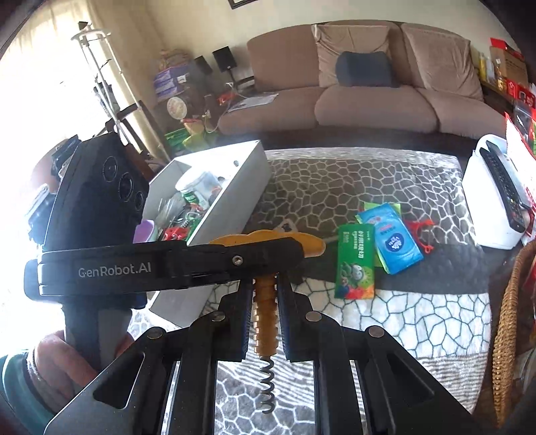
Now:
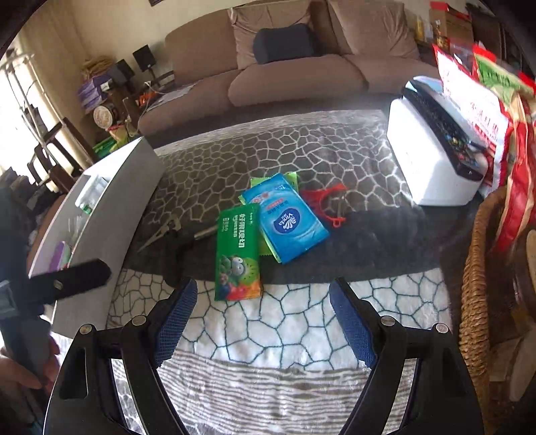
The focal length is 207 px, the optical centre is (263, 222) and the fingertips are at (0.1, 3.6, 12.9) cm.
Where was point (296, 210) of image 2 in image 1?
[401, 235]
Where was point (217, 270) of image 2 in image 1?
[338, 273]
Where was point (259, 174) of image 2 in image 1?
[367, 199]
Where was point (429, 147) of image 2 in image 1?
[495, 203]
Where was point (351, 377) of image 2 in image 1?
[427, 364]
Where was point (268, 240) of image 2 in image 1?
[381, 255]
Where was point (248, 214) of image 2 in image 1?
[365, 232]
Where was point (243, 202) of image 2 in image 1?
[360, 221]
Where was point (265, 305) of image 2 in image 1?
[375, 305]
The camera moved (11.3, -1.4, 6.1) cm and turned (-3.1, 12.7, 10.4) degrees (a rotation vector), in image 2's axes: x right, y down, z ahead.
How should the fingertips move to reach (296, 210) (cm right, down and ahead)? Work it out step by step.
Match in image 1: (401, 235)
Lens distortion: too large to triangulate
Depth ≈ 25.8 cm
Right of the camera = (x - centre x) × depth / focal length = (296 - 263) × 25.8 / 207 = 4.1 cm
Down from the camera = (y - centre y) × depth / focal length = (210 - 222) × 25.8 / 207 = -1.5 cm
Offset = (right, down, depth) - fingertips = (4.1, -1.5, 25.8) - (0.1, 3.6, 12.9) = (4.0, -5.1, 12.9) cm
Between the fingers? no
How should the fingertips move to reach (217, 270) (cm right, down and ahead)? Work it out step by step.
Match in image 1: (338, 273)
Lens distortion: too large to triangulate
Depth ≈ 24.7 cm
Right of the camera ≈ -5.7 cm
Down from the camera ≈ 6.0 cm
Offset = (right, down, depth) - fingertips = (-5.7, 6.0, 24.7) - (0.1, 3.6, 12.9) = (-5.8, 2.4, 11.8) cm
Between the fingers? no
